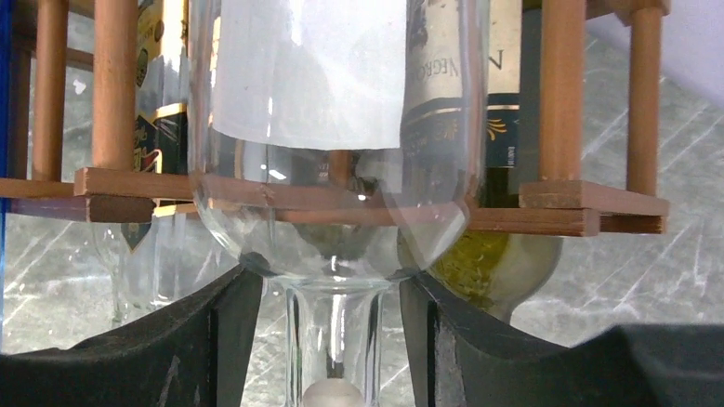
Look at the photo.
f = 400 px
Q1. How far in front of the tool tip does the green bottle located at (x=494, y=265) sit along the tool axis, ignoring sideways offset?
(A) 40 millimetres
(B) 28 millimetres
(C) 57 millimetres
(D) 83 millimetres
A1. (B)

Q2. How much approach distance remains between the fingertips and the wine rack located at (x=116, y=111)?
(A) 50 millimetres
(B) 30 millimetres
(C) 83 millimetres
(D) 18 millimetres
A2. (B)

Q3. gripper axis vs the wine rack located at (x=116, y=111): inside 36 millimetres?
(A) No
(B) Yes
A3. (A)

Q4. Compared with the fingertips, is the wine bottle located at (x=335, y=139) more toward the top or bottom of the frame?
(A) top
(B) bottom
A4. (A)

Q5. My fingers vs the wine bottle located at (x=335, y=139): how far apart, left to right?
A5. Right 3 millimetres.

